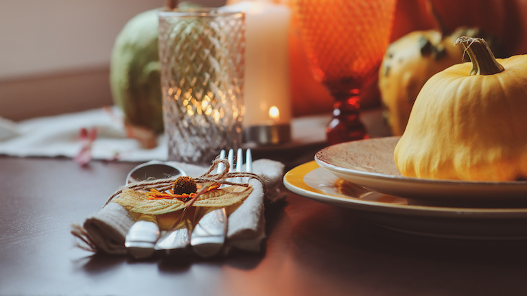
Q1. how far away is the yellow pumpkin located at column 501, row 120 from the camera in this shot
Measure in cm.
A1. 68.1 cm

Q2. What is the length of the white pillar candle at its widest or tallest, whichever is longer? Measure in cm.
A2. 11.9 cm

